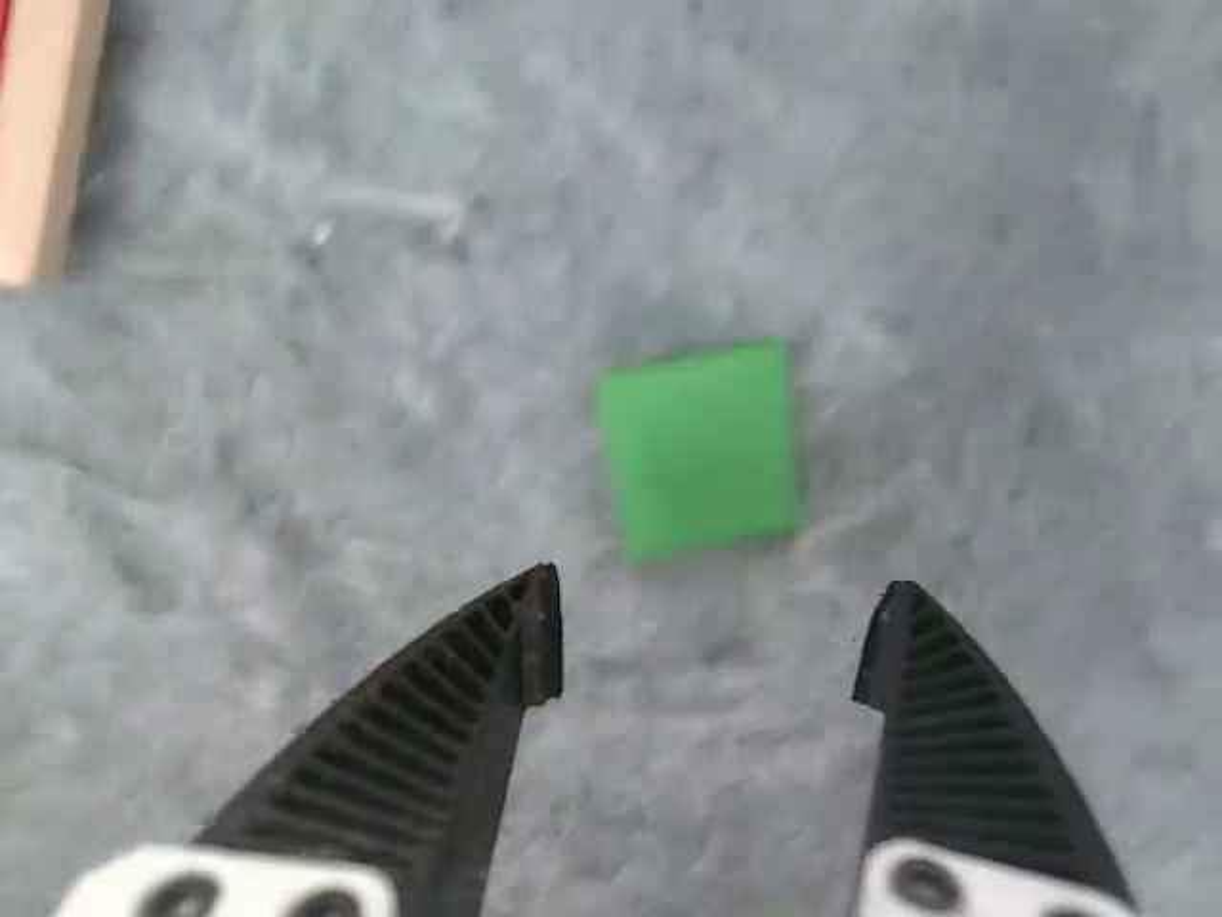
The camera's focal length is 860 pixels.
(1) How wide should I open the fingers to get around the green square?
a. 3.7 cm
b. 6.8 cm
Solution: a. 3.7 cm
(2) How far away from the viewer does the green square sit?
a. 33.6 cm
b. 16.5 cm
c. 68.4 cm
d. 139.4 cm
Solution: b. 16.5 cm
